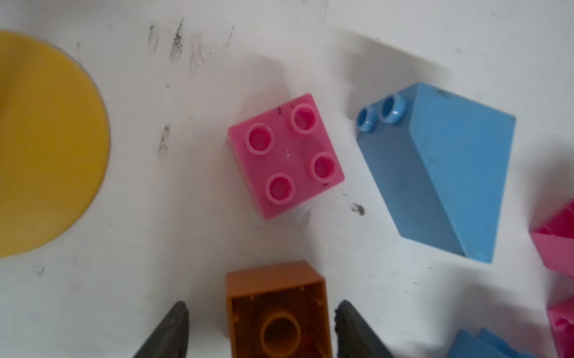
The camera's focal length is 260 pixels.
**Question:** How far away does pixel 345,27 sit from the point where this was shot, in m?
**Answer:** 0.114 metres

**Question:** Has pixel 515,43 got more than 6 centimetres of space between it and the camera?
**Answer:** yep

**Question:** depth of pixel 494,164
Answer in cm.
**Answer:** 9.5 centimetres

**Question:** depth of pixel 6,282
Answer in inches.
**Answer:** 3.2 inches

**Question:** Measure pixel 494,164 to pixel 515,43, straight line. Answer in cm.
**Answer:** 8.3 centimetres

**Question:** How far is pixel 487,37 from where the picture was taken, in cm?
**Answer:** 13.3 centimetres

